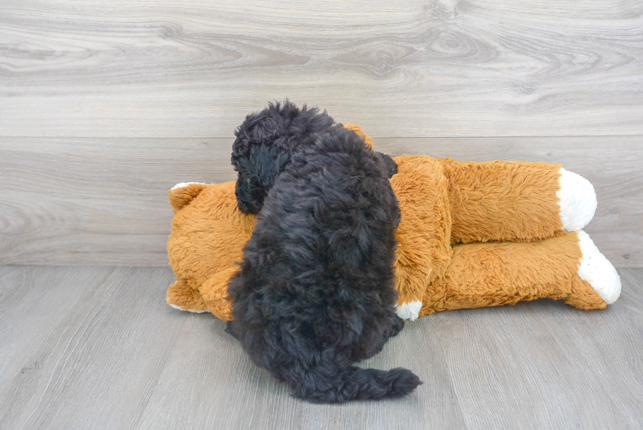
**Question:** Which is the more distant of the black curly puppy seen at [320, 267] and the brown plush stuffed animal?
**Answer:** the brown plush stuffed animal

**Question:** I'd like to know the distance between the brown plush stuffed animal seen at [432, 233] and the black curly puppy seen at [320, 267]. I need it in inches. Roughly is fine.
**Answer:** 7 in

**Question:** Length of the straight line joining the spot at pixel [260, 48] and the spot at pixel [123, 123], in inches? Roughly is fine.
**Answer:** 9 in

**Question:** Distance to the spot at pixel [260, 48] exceeds distance to the spot at pixel [523, 342] by how much, in inches? Roughly is fine.
**Answer:** 4 in

**Question:** Need depth of the spot at pixel [123, 123] from the camera. I need it in inches. Roughly is fine.
**Answer:** 33 in

**Question:** Quick sanity check: the spot at pixel [494, 56] more than 46 in out from the camera?
**Answer:** no

